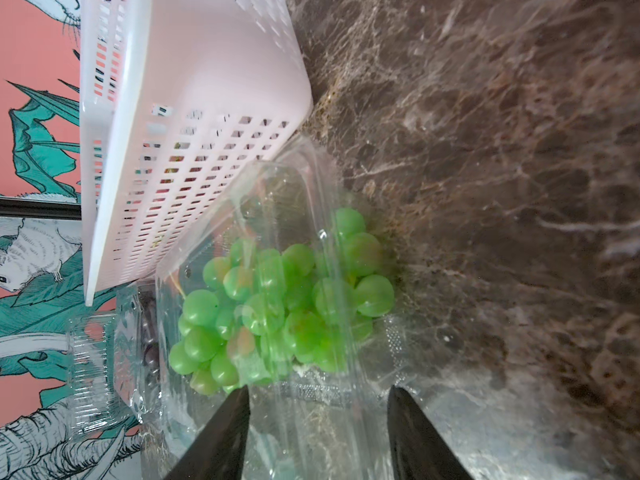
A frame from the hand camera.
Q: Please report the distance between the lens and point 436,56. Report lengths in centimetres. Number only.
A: 12.1
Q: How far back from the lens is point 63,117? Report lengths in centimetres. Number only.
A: 44.8
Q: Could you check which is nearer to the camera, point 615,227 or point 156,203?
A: point 615,227
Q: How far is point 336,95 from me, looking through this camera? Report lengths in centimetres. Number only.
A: 16.5
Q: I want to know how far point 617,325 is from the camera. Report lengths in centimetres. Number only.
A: 8.1
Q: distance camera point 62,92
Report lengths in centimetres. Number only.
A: 40.9
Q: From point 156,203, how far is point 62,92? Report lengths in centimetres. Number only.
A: 41.5
